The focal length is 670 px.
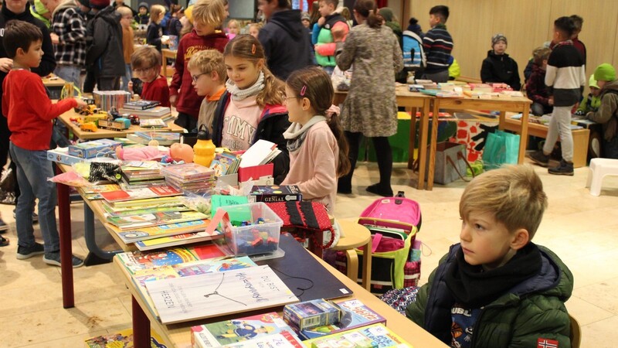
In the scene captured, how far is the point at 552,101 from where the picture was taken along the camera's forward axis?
26.0 feet

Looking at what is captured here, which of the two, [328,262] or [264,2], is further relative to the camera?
[264,2]

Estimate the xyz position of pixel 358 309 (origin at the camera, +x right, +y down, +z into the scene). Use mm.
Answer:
(138, 380, 1874)

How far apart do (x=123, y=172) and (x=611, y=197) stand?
493cm

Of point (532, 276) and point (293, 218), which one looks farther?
point (293, 218)

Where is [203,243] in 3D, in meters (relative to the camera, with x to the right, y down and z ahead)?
(-0.37, 0.25, 2.37)

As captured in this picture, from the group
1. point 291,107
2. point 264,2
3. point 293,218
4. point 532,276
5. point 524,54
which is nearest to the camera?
point 532,276

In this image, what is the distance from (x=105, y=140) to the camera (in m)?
3.63

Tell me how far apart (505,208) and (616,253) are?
3.37m

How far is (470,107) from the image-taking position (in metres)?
6.22

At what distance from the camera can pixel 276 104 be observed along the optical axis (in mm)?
3715

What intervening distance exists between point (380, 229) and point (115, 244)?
6.39ft

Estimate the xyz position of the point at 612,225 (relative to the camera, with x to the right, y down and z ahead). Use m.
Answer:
(2.48, 0.42, 5.45)

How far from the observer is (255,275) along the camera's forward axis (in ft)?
6.64

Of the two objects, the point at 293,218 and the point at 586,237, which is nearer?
the point at 293,218

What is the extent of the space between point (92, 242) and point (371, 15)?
298 cm

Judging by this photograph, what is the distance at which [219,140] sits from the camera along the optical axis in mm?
3961

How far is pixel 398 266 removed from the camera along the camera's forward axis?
3549 millimetres

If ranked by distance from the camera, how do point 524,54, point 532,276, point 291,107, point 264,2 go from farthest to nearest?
point 524,54, point 264,2, point 291,107, point 532,276

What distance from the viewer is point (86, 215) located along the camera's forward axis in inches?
163

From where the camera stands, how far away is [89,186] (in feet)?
9.55

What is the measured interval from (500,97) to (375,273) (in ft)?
11.1

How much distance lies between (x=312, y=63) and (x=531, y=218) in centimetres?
356
